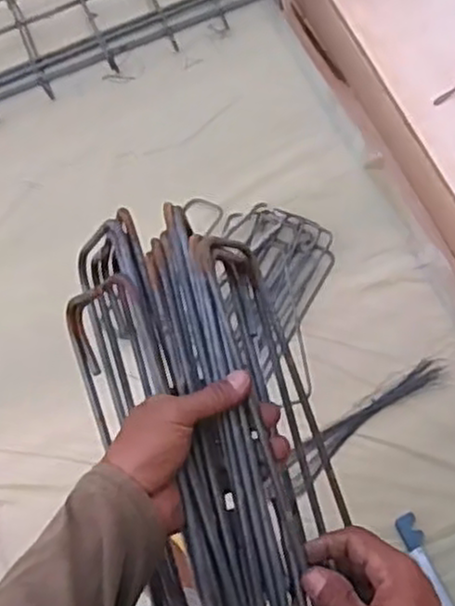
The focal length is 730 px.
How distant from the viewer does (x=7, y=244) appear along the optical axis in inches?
68.22

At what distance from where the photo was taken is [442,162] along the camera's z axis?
1618 millimetres

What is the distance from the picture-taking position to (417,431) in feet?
4.566

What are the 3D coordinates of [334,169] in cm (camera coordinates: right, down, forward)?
(23.5, -29.3, 157.1)

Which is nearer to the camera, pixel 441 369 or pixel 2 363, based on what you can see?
pixel 441 369

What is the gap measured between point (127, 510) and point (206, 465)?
75 mm

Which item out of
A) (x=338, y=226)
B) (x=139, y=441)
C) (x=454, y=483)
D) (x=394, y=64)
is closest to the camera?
(x=139, y=441)

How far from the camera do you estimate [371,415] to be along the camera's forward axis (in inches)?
55.17

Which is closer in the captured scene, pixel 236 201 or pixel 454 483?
pixel 454 483

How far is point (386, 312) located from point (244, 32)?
2.655 ft

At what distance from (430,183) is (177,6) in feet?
2.524

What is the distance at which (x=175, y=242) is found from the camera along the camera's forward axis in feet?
1.771

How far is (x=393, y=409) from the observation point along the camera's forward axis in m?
1.404

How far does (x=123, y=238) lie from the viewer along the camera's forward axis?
0.528m

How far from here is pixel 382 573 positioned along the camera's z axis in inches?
17.91

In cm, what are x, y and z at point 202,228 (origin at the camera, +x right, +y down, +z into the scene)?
(-5.3, -16.3, 159.6)

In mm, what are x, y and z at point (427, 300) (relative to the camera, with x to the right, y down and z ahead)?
(418, -6, 1488)

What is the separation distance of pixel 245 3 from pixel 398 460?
46.58 inches

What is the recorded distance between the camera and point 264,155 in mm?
1671

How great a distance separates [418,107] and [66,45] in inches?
34.19

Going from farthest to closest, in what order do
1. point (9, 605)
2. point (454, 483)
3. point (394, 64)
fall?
point (394, 64), point (454, 483), point (9, 605)

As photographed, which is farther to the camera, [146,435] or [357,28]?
[357,28]

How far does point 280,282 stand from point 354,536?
1067 mm
